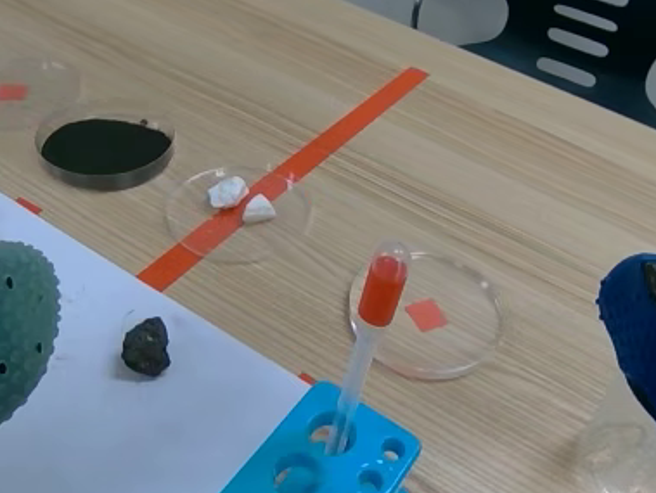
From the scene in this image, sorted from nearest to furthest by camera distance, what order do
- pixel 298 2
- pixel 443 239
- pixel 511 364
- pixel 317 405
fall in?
1. pixel 317 405
2. pixel 511 364
3. pixel 443 239
4. pixel 298 2

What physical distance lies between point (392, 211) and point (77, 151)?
0.216m

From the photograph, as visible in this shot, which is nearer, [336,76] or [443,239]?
[443,239]

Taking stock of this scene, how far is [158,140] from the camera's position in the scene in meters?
0.490

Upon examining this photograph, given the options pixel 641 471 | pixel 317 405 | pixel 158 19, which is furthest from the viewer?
pixel 158 19

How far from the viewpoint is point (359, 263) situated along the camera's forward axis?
424mm

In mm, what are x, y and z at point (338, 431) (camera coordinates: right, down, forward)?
(4, 70, 256)

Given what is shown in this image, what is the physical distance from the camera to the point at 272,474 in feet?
0.808

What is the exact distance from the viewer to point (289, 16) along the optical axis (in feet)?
2.096

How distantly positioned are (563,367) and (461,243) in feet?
0.355

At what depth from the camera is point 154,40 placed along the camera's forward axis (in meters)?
0.588

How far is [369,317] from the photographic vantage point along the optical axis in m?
0.218

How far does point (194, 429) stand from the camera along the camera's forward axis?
0.338 meters

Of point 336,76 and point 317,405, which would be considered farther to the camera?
point 336,76

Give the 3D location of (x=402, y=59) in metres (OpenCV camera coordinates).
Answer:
(0.067, -0.166, 0.601)

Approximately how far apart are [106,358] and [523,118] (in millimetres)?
372

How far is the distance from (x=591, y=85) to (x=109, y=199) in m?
0.974

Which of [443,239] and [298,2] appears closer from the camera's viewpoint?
[443,239]

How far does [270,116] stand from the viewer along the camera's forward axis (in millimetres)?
525

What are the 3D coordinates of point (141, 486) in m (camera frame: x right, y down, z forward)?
(-0.085, 0.110, 0.315)

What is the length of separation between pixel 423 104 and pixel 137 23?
25.9cm

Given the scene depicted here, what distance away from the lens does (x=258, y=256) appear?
42.3cm

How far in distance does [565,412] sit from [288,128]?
0.287 metres
